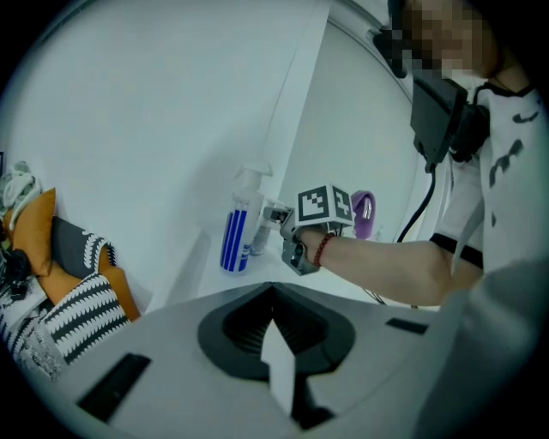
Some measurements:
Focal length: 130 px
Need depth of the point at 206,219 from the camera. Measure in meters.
~0.395 m
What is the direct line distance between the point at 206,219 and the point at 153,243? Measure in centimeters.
~18.3 cm
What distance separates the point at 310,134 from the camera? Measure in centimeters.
~57.2 cm
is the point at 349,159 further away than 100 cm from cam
no
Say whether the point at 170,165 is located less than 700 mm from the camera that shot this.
yes
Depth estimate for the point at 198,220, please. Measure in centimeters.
~38.6 cm
